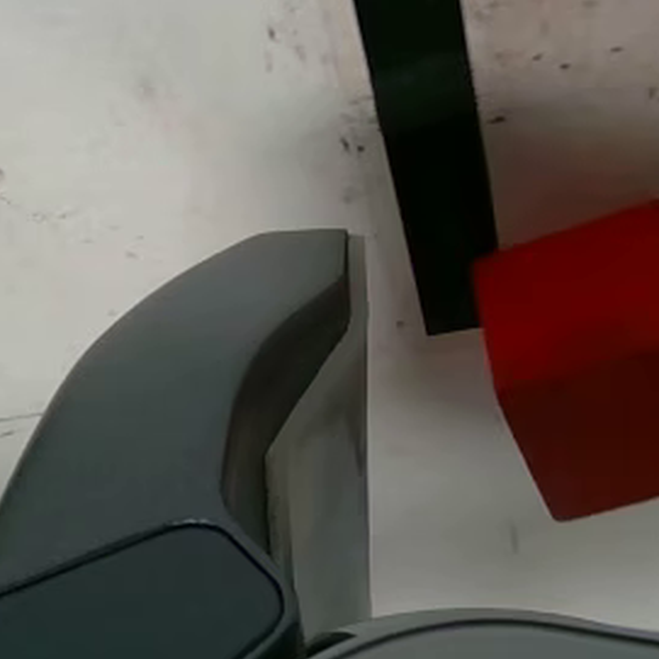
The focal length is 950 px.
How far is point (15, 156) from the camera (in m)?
0.18
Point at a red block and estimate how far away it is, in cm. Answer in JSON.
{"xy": [611, 358], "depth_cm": 16.2}
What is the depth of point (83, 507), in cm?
7.9
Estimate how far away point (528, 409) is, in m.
0.17
